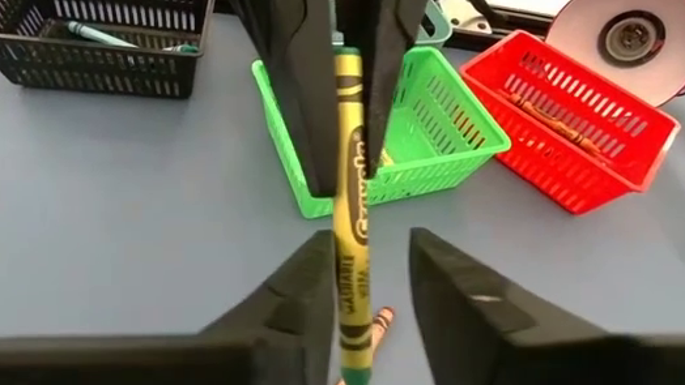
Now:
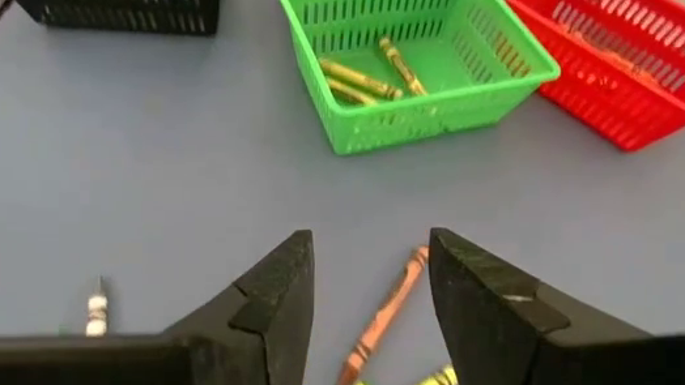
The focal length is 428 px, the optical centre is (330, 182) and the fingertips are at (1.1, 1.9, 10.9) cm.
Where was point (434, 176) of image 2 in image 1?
[398, 239]
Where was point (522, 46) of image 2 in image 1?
[476, 118]
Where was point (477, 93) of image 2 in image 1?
[437, 163]
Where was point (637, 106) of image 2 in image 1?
[580, 174]
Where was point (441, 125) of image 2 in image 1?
[404, 191]
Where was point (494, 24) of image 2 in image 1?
[452, 96]
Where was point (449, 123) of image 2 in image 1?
[411, 188]
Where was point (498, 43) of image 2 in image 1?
[456, 114]
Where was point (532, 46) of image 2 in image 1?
[485, 119]
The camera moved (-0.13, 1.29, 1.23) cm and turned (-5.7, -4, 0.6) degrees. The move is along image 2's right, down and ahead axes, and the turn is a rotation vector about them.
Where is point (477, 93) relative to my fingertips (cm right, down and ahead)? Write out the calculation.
Same point in image 1: (437, 163)
Lens distortion: small
Without the rotation = (437, 163) rotated by (5.7, 4, -0.6) degrees = (470, 118)
Disparity in y = 118 − 93 = 25 px
Pixels from centre = 118 − 182 = -64 px
Depth = (focal length × move down − pixels from centre × move ahead) / disparity = (428 × 1.29 − (-64) × 1.23) / 25 = (552.12 − (-78.72)) / 25 = 630.84 / 25 = 25.2 cm
Right of the camera = (x − centre x) × depth / focal length = (477 − 330) × 25.2 / 428 = 8.7 cm
Down from the camera = (y − centre y) × depth / focal length = (93 − 182) × 25.2 / 428 = -5.2 cm
From the fingertips = (right, down, depth) − fingertips = (8.7, -5.2, 25.2) − (1.1, 1.9, 10.9) = (7.6, -7.1, 14.3) cm
Would closing now pinch that exact spot? no
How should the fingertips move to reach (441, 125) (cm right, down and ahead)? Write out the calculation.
Same point in image 1: (404, 191)
Lens distortion: small
Without the rotation = (404, 191) rotated by (5.7, 4, -0.6) degrees = (435, 147)
Disparity in y = 147 − 125 = 22 px
Pixels from centre = 147 − 182 = -35 px
Depth = (focal length × move down − pixels from centre × move ahead) / disparity = (428 × 1.29 − (-35) × 1.23) / 22 = (552.12 − (-43.05)) / 22 = 595.17 / 22 = 27.1 cm
Right of the camera = (x − centre x) × depth / focal length = (441 − 330) × 27.1 / 428 = 7.0 cm
Down from the camera = (y − centre y) × depth / focal length = (125 − 182) × 27.1 / 428 = -3.6 cm
From the fingertips = (right, down, depth) − fingertips = (7.0, -3.6, 27.1) − (1.1, 1.9, 10.9) = (5.9, -5.5, 16.2) cm
Would closing now pinch that exact spot? no
